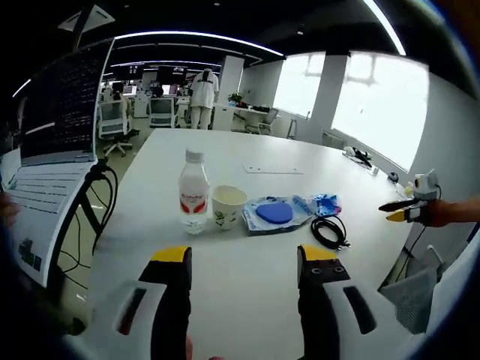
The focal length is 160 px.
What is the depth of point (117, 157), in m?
1.96
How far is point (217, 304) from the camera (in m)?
0.19
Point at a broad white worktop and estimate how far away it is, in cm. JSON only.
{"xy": [247, 262], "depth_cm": 27.5}
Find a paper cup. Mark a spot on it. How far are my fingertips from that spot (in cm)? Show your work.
Where the fingertips would meet: pixel (241, 240), depth ≈ 12.4 cm
Paper cup: pixel (227, 206), depth ≈ 29.4 cm
Ahead = object depth − fingertip depth = 29.4 − 12.4 = 17.0 cm
Right of the fingertips ≈ -2.9 cm
Down from the fingertips ≈ 0.1 cm
Straight-line distance = √(ahead² + right² + down²) = √(17.0² + (-2.9)² + 0.1²) = 17.2 cm
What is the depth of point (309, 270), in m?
0.08
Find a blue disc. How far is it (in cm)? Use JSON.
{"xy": [274, 213], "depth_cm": 40.4}
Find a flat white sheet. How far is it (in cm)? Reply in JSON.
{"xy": [273, 169], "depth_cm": 67.4}
